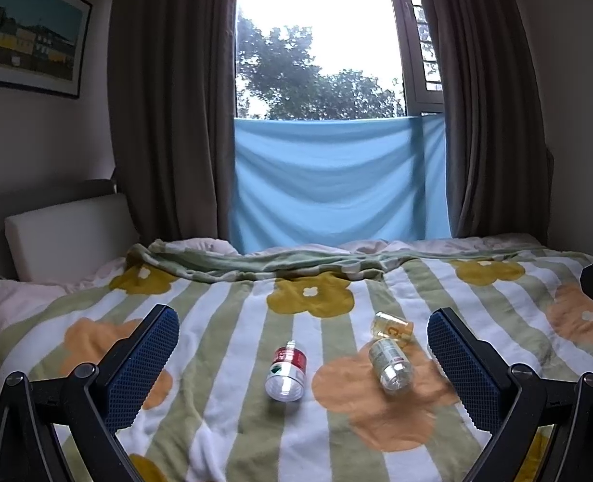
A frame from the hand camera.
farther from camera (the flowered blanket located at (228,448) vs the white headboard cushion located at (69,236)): white headboard cushion
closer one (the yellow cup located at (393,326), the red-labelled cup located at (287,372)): red-labelled cup
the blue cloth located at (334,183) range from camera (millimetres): 1266
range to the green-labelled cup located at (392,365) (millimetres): 424
